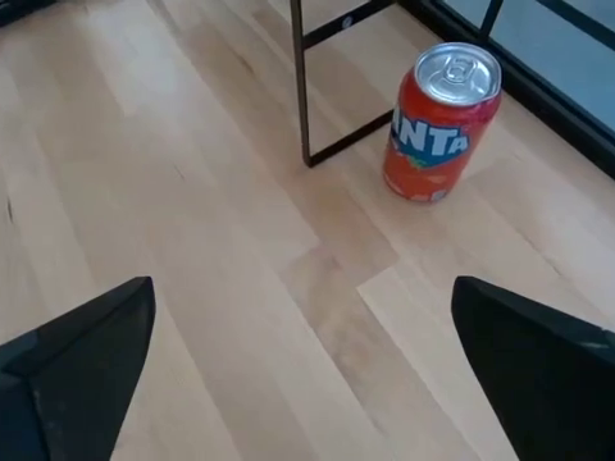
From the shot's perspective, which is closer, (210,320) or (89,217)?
(210,320)

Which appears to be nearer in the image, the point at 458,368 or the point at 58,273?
the point at 458,368

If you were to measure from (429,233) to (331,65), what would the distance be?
214mm

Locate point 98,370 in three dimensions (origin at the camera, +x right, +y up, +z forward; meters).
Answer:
(-0.039, -0.026, 0.073)

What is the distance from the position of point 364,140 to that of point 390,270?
0.134 m

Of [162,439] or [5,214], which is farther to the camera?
[5,214]

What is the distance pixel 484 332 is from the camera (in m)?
0.099

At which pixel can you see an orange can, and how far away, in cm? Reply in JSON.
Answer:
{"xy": [437, 123], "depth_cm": 28.4}

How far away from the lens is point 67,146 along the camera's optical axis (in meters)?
0.418

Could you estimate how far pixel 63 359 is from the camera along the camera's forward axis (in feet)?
0.206

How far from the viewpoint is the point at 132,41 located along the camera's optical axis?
1.588 ft

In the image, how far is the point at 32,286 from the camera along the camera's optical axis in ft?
1.155

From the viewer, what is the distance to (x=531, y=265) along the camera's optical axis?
1.152 ft

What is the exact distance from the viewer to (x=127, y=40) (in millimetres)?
485

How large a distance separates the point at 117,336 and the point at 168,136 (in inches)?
14.74

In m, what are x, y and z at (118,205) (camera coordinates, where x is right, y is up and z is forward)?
(-0.182, 0.024, 0.385)

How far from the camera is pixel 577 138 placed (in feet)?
1.292

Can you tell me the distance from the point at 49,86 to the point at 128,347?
1.624ft
